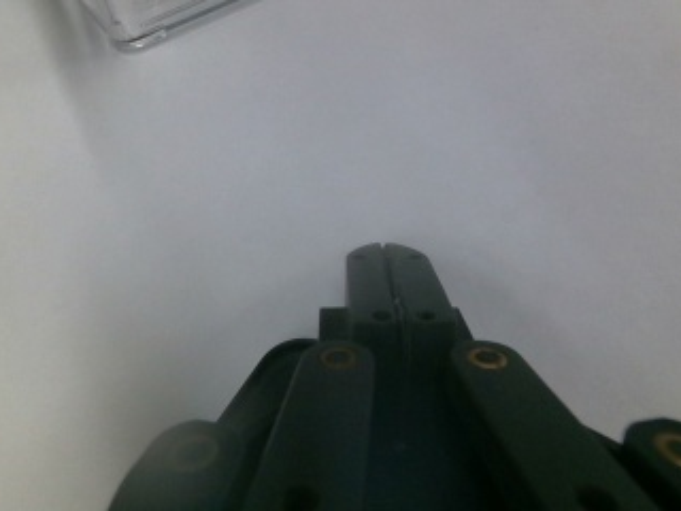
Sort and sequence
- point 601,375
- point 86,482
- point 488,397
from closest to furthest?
point 488,397, point 601,375, point 86,482

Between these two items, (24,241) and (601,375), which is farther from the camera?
(24,241)

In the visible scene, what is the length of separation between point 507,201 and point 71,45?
148 millimetres

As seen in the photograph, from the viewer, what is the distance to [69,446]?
0.11m

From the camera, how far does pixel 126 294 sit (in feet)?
0.41

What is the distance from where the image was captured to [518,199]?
11.7cm

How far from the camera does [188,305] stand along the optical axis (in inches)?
4.76

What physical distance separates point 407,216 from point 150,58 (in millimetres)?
101

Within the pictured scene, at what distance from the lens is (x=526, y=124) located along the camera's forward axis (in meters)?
0.12

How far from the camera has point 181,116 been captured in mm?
139

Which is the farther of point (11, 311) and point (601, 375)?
point (11, 311)

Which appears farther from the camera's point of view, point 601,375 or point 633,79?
point 633,79

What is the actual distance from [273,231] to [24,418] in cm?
8.0

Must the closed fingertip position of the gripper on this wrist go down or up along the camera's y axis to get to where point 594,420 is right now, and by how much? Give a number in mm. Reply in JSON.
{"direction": "down", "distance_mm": 23}

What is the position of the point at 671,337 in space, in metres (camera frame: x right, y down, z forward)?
(0.071, 0.018, 0.099)

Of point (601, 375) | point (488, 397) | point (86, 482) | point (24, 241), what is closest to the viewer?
point (488, 397)

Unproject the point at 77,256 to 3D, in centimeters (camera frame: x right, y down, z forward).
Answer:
(-7.4, 0.0, 13.0)

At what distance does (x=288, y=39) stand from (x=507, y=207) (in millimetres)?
84

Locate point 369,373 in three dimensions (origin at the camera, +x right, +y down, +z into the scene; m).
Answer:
(0.004, 0.017, 0.066)

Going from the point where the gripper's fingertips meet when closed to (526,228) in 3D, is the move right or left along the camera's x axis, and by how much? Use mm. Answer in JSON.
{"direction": "right", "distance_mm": 37}

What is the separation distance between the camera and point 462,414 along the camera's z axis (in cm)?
6.6

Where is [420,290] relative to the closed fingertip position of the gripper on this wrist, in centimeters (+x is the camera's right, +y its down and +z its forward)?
(0.5, -0.2, -2.9)

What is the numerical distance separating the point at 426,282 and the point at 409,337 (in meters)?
0.01

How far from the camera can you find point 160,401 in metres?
0.12

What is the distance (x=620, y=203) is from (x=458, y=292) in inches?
2.01

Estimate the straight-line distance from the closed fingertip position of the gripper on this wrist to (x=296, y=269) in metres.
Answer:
0.02

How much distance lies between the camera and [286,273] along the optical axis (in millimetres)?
120
